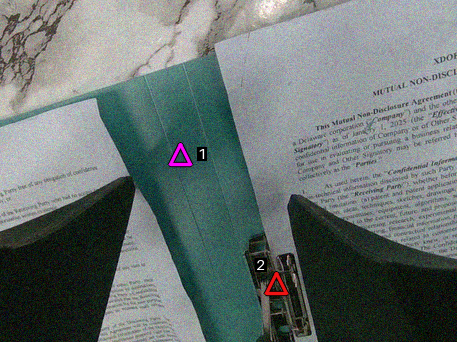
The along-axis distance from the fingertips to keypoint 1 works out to 2.7 cm.
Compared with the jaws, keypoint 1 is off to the left.
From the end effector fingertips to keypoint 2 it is 7.6 cm.
